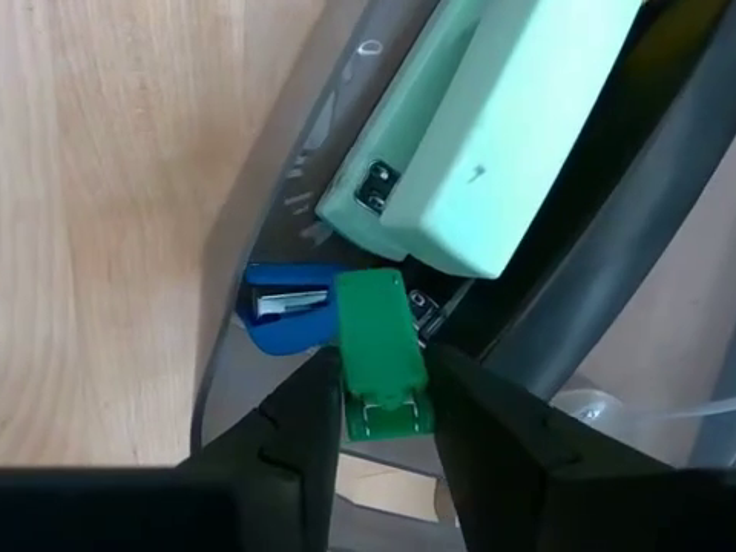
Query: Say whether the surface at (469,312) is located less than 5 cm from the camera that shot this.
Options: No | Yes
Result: No
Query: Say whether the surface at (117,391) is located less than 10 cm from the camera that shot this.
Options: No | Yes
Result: No
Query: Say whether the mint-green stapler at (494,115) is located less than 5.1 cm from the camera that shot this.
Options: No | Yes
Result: No
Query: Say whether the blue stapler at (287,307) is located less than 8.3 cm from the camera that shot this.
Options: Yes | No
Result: No
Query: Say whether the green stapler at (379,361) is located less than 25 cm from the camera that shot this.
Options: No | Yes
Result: Yes
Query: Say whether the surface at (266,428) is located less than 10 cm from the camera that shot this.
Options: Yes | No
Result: Yes
